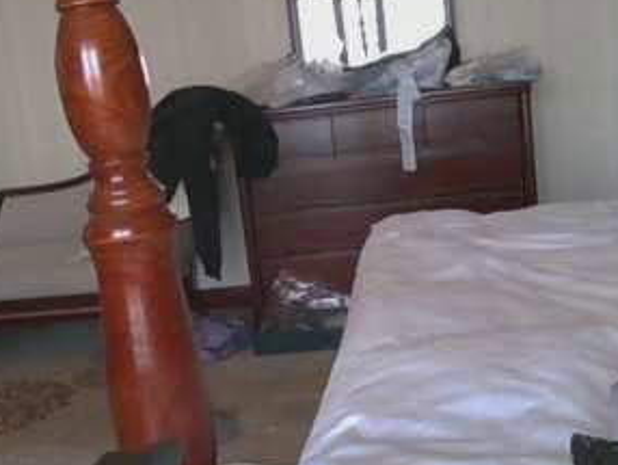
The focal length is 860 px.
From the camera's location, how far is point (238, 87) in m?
3.484

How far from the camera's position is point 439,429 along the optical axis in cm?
74.9

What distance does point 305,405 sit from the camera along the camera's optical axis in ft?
8.508

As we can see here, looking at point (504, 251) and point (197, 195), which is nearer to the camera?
point (504, 251)

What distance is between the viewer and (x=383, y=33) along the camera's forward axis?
12.013 ft

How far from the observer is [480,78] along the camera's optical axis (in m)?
3.273

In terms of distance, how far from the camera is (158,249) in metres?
0.794

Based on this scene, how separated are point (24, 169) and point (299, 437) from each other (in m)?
2.247

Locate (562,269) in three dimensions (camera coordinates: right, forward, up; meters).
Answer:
(0.394, 1.301, -0.057)

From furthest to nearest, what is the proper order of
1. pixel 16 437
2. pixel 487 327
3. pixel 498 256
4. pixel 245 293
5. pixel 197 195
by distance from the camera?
pixel 245 293 → pixel 197 195 → pixel 16 437 → pixel 498 256 → pixel 487 327

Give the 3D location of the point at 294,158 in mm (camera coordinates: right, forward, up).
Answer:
(-49, 3360, 287)

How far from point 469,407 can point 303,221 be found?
263.2 cm

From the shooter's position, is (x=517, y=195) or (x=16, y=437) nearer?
(x=16, y=437)

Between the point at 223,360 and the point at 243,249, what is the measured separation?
59.2 centimetres

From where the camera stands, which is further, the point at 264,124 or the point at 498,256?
the point at 264,124

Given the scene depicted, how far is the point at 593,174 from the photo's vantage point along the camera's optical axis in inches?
146.51

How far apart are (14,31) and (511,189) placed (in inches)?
91.14

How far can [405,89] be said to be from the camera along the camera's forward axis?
321.7cm

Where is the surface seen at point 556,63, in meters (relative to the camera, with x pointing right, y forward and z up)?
(1.074, 3.662, 0.728)

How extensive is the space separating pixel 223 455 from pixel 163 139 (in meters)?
1.245

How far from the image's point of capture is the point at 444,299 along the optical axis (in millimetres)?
1182

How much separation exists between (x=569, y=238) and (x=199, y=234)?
5.841ft

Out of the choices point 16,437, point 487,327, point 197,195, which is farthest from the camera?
point 197,195
